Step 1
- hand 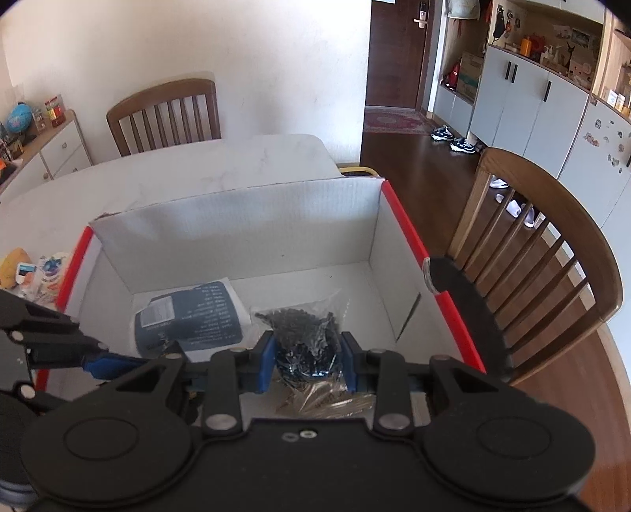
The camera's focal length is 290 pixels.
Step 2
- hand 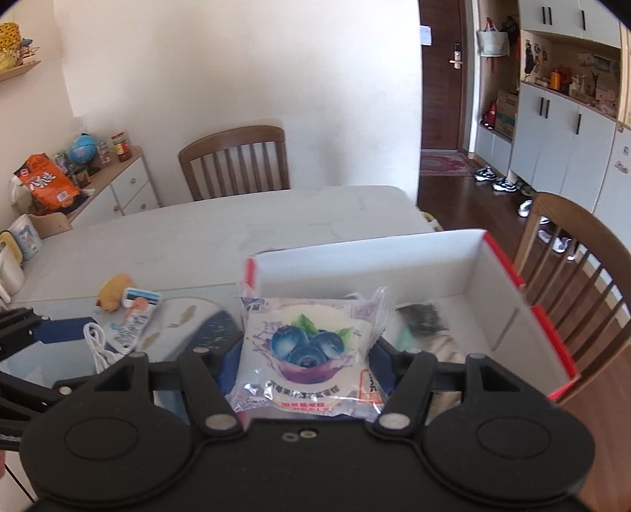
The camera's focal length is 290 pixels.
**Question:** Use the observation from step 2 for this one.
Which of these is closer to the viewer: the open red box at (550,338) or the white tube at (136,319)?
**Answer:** the open red box

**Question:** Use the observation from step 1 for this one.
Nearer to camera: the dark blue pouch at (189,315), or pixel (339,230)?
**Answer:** the dark blue pouch at (189,315)

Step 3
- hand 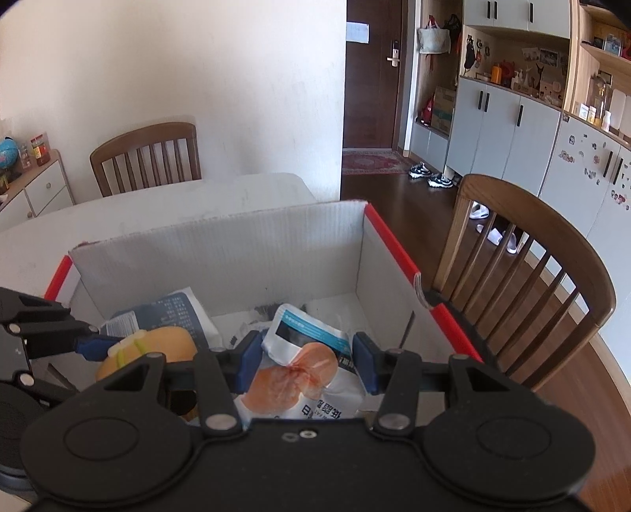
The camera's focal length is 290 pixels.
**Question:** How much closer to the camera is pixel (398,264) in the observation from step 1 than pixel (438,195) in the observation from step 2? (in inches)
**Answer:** 72.6 inches

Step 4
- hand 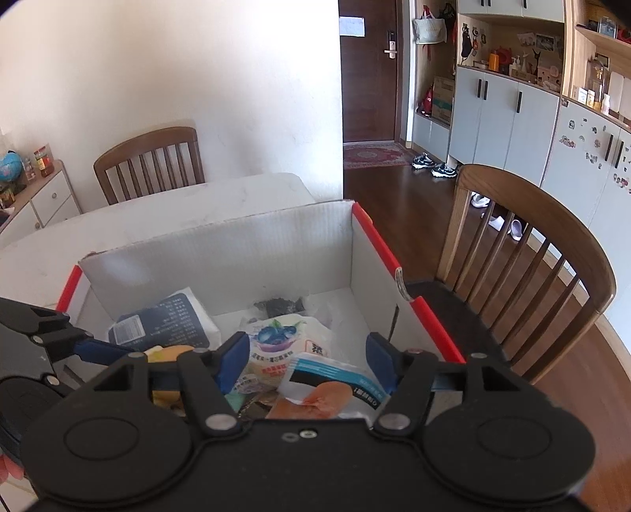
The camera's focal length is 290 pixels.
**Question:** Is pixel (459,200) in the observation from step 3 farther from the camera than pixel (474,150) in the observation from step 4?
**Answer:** nope

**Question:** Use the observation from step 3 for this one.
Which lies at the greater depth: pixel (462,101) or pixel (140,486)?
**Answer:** pixel (462,101)

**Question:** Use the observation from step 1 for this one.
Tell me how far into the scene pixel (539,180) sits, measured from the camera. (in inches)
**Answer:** 17.4 inches

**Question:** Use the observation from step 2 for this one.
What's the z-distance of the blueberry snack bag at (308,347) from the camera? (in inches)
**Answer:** 4.6 inches

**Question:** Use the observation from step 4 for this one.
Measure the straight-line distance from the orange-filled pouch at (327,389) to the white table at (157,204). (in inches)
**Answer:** 20.1 inches

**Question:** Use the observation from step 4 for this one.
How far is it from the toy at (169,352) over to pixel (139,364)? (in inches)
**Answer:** 5.0 inches

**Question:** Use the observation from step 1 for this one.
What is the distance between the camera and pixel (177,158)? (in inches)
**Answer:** 19.4 inches

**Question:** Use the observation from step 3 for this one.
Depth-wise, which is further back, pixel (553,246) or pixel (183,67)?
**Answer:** pixel (183,67)

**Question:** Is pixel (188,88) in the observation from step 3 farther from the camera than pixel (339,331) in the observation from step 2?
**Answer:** yep

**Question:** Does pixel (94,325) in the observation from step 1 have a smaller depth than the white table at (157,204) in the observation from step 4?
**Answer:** yep

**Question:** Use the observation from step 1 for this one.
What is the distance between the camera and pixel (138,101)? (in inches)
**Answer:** 33.4 inches

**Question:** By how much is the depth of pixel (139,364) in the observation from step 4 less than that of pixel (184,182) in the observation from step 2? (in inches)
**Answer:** 47.5 inches

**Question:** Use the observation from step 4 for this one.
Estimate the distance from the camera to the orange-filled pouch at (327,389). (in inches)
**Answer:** 6.6 inches

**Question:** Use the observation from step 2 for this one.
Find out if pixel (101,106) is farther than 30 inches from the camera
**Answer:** yep

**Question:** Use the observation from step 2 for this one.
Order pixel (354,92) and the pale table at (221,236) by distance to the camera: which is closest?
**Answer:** the pale table at (221,236)

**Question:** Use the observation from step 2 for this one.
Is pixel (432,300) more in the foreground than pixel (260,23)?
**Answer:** yep

